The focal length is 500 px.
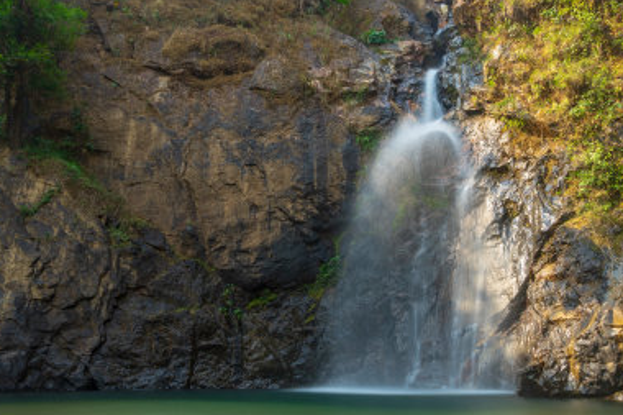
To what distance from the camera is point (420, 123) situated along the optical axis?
15.1 m

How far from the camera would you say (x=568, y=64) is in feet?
40.9

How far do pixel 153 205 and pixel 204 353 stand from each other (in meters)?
4.30

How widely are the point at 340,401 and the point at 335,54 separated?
11238 mm

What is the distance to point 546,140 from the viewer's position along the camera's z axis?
39.4ft

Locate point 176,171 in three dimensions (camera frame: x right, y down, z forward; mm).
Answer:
(-3838, -993, 14106)

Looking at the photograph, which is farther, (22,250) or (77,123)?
(77,123)

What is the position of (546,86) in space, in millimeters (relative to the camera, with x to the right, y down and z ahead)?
(5841, -2984, 12610)

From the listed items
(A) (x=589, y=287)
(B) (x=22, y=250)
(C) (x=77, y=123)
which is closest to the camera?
(A) (x=589, y=287)

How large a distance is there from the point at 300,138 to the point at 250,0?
649 cm

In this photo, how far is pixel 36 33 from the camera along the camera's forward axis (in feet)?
42.6

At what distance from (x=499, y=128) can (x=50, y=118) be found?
12317mm

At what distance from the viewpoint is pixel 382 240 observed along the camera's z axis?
43.7ft

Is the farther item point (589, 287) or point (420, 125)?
point (420, 125)

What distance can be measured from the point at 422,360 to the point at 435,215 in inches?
146

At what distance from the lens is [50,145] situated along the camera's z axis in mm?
13747

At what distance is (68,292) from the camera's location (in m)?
11.8

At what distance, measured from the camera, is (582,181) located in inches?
426

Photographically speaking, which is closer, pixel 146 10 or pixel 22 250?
pixel 22 250

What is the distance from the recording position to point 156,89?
49.2 feet

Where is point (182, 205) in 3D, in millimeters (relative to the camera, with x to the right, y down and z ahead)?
(-3589, -20, 13805)

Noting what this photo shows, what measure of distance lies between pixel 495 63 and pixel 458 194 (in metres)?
4.11

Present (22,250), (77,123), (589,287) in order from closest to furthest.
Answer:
(589,287) → (22,250) → (77,123)
